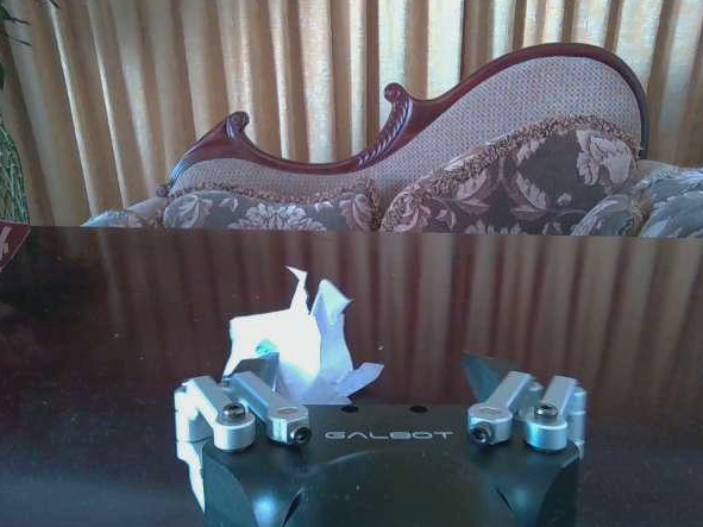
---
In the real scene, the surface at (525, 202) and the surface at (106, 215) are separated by 1.29 m, point to point.
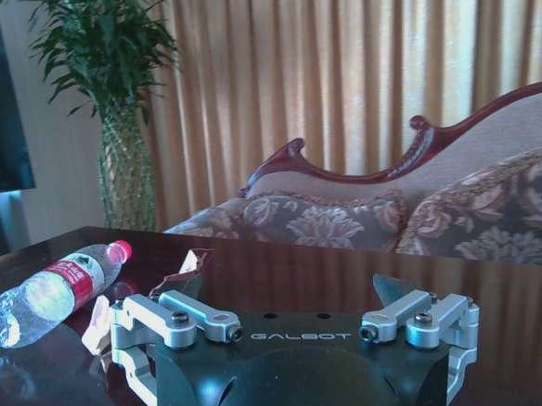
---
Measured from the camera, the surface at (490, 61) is 1.86 m away.
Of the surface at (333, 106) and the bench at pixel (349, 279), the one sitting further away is the surface at (333, 106).
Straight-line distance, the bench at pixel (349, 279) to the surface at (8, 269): 0.55 m.
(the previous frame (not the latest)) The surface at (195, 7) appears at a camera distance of 2.05 m.
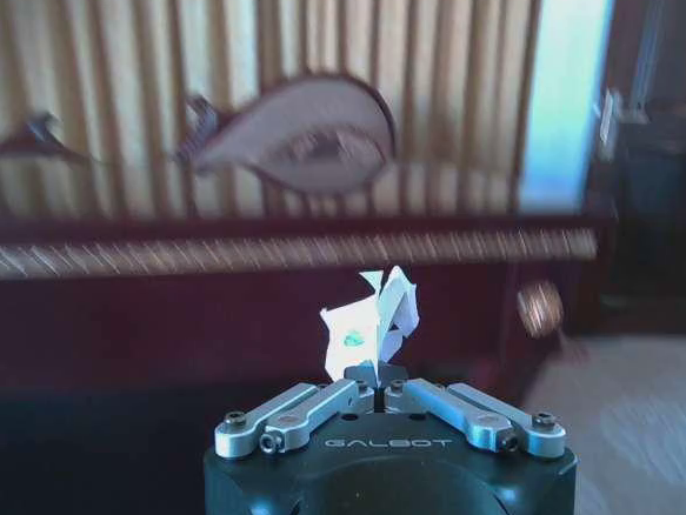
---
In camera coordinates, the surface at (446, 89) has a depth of 2.20 m.
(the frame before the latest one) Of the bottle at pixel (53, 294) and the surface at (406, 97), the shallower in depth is the bottle at pixel (53, 294).
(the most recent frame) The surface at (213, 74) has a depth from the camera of 2.07 m.
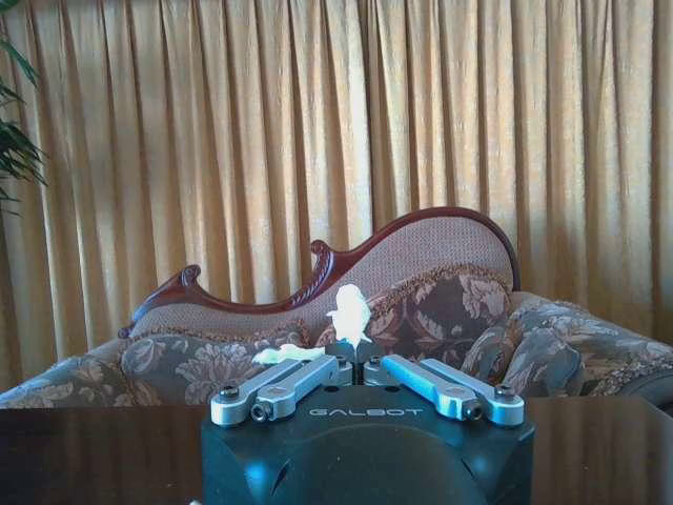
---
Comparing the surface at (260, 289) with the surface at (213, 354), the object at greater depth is the surface at (260, 289).
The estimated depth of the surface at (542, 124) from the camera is 2.16 m.
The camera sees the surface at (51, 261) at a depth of 2.35 m.
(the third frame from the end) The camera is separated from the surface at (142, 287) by 0.49 m.
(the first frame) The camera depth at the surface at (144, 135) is 2.29 m.
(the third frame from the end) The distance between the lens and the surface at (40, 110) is 2.44 m.
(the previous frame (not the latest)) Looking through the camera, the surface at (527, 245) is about 0.41 m away.
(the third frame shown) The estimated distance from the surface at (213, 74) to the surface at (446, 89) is 1.08 m.
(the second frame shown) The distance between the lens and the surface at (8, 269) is 0.59 m.
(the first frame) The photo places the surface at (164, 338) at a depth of 0.29 m.
